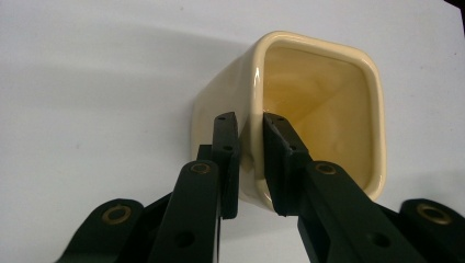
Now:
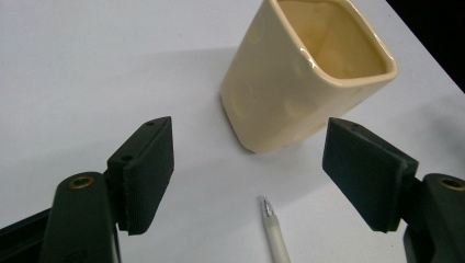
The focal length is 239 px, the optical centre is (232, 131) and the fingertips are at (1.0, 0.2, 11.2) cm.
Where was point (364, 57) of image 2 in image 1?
[358, 146]
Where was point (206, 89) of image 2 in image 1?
[185, 88]
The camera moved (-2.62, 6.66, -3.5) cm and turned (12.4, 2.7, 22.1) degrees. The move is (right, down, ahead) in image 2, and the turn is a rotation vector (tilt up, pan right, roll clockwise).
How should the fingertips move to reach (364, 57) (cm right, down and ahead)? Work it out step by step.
In image 1: (358, 146)
Lens distortion: small
Without the rotation = (358, 146) rotated by (-12.4, -2.7, -22.1) degrees = (352, 150)
Shift in y = 150 - 57 = 93 px
Pixels from centre = 150 - 131 = 19 px
Depth = (focal length · move down - pixels from centre · move ahead) / shift = (239 · 6.66 - 19 · (-3.5)) / 93 = (1591.74 - (-66.5)) / 93 = 1658.24 / 93 = 17.8 cm
Right of the camera = (x - centre x) · depth / focal length = (364 - 232) · 17.8 / 239 = 9.8 cm
Down from the camera = (y - centre y) · depth / focal length = (57 - 131) · 17.8 / 239 = -5.5 cm
From the fingertips = (right, down, depth) - fingertips = (9.8, -5.5, 17.8) - (1.0, 0.2, 11.2) = (8.8, -5.7, 6.6) cm
Between the fingers? no
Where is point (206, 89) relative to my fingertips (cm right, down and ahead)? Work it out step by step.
In image 1: (185, 88)
Lens distortion: small
Without the rotation = (185, 88) rotated by (-12.4, -2.7, -22.1) degrees = (171, 162)
Shift in y = 162 - 89 = 73 px
Pixels from centre = 162 - 131 = 31 px
Depth = (focal length · move down - pixels from centre · move ahead) / shift = (239 · 6.66 - 31 · (-3.5)) / 73 = (1591.74 - (-108.5)) / 73 = 1700.24 / 73 = 23.3 cm
Right of the camera = (x - centre x) · depth / focal length = (206 - 232) · 23.3 / 239 = -2.5 cm
Down from the camera = (y - centre y) · depth / focal length = (89 - 131) · 23.3 / 239 = -4.1 cm
From the fingertips = (right, down, depth) - fingertips = (-2.5, -4.1, 23.3) - (1.0, 0.2, 11.2) = (-3.5, -4.3, 12.1) cm
Between the fingers? no
